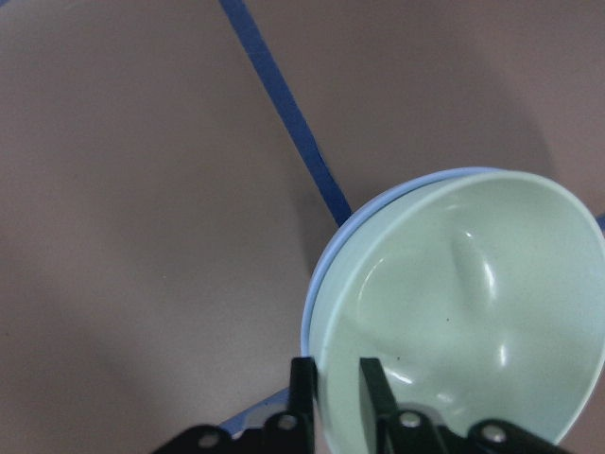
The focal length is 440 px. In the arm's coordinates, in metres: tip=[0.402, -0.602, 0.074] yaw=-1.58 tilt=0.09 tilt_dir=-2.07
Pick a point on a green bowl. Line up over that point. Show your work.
Green bowl: pixel (469, 284)
Spot straight below the gripper: (336, 385)
Gap right in the picture ~ 0.074 m
Gap up in the picture ~ 0.020 m
Picture right, in the arm's axes = (cos(yaw), sin(yaw)) = (cos(-1.58), sin(-1.58)) = (-0.009, -1.000)
Picture up, in the arm's axes = (-sin(yaw), cos(yaw)) = (1.000, -0.009)
Move = gap right * picture right + gap up * picture up = 0.074 * (-0.009, -1.000) + 0.020 * (1.000, -0.009) = (0.019, -0.074) m
Goal = tip + move = (0.402, -0.602) + (0.019, -0.074) = (0.421, -0.676) m
Distance to move = sqrt(0.019**2 + (-0.074)**2) = 0.076 m
Lined up to begin with (within 0.02 m)? 0.076 >= 0.02, so no
